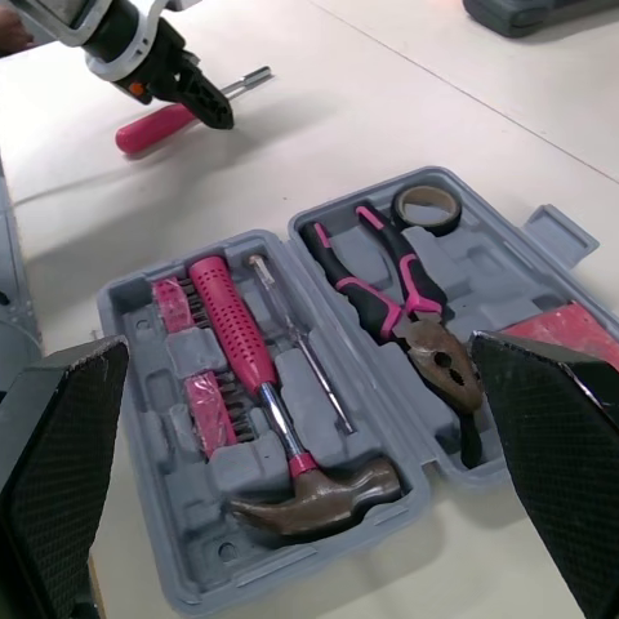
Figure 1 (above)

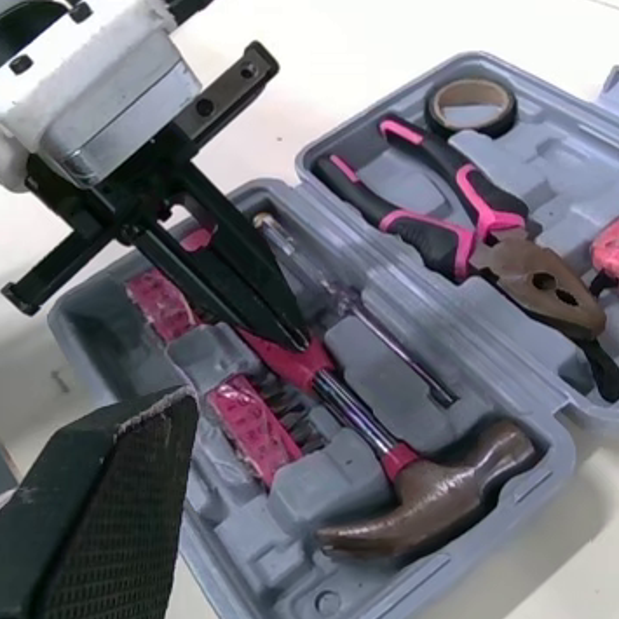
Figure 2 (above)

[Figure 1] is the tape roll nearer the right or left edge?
right

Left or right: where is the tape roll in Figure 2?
right

